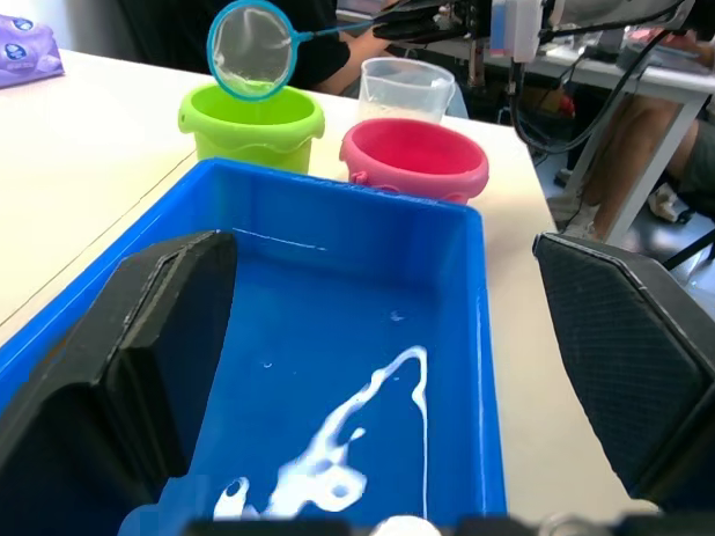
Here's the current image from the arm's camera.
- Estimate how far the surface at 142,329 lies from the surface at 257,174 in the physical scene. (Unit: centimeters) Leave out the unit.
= 26.0
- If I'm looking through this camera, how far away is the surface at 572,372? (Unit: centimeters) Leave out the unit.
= 8.4
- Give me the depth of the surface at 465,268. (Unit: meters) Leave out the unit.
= 0.256
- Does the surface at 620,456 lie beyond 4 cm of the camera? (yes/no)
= yes
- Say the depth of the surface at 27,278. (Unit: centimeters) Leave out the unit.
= 31.3
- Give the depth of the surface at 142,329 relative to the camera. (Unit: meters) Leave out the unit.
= 0.060
